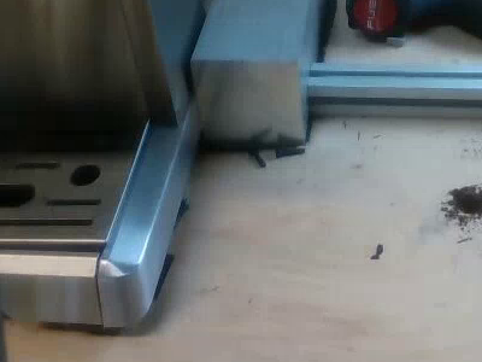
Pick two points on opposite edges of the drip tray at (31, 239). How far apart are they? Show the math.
Physical span ≈ 12.3 cm
Opposite edges: (31, 136), (31, 320)
Span in the image = 320 - 136 = 184 px
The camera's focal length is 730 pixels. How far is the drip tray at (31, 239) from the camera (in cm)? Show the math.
Depth = focal length × physical span / span in the image = 730 × 12.3 / 184 = 48.8 cm
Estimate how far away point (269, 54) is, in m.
0.528
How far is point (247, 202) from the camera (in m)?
0.531
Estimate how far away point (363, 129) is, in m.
0.576
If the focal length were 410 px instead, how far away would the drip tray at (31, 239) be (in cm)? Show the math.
Depth = focal length × physical span / span in the image = 410 × 12.3 / 184 = 27.4 cm
